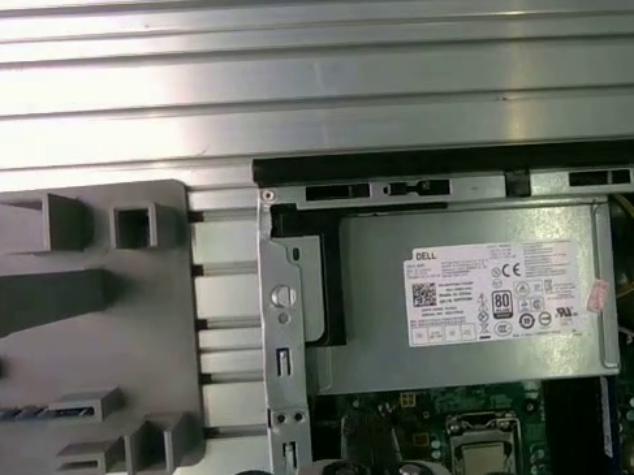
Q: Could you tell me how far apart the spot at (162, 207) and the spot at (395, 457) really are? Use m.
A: 0.269 m
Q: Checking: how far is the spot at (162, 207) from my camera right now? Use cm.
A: 35.6 cm
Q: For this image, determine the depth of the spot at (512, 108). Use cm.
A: 38.1 cm
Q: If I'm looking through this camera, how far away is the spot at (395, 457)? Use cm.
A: 13.0 cm
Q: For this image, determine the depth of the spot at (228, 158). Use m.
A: 0.384 m
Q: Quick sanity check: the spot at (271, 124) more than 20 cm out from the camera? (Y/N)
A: Y
